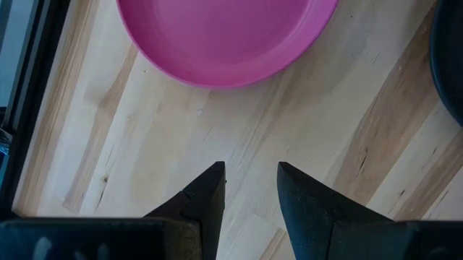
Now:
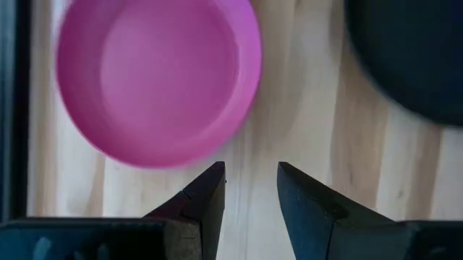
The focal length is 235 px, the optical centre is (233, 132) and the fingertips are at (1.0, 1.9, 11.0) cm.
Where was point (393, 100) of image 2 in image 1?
[443, 103]
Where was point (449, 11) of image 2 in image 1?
out of view
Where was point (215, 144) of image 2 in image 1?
[249, 79]
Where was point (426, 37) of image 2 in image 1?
out of view
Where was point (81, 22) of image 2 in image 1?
out of view
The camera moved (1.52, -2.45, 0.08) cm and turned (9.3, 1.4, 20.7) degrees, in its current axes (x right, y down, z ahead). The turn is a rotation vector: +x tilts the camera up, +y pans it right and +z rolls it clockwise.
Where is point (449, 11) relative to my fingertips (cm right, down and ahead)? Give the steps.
In image 1: out of view, so can't triangulate
Depth by eye ≈ 18.4 cm
Right of the camera ≈ 17.1 cm
Down from the camera ≈ -9.5 cm
From the fingertips = (right, down, depth) − fingertips = (17.1, -9.5, 18.4) − (1.0, 1.9, 11.0) = (16.1, -11.4, 7.4) cm
Would the fingertips close on that exact spot? no
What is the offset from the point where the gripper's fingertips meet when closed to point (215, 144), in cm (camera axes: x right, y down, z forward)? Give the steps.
In image 1: (249, 79)
Lens distortion: small
Without the rotation = (249, 79) rotated by (-9.3, -1.4, -20.7) degrees = (230, 116)
Disparity in y = 116 − 144 = -28 px
Pixels from centre = 116 − 132 = -16 px
Depth = (focal length × move down − pixels from centre × move ahead) / disparity = (235 × (-2.45) − (-16) × 0.08) / (-28) = (-575.75 − (-1.28)) / (-28) = -574.47 / (-28) = 20.5 cm
Right of the camera = (x − centre x) × depth / focal length = (215 − 233) × 20.5 / 235 = -1.6 cm
Down from the camera = (y − centre y) × depth / focal length = (144 − 132) × 20.5 / 235 = 1.0 cm
From the fingertips = (right, down, depth) − fingertips = (-1.6, 1.0, 20.5) − (1.0, 1.9, 11.0) = (-2.6, -0.9, 9.5) cm
Would the fingertips close on that exact spot? no
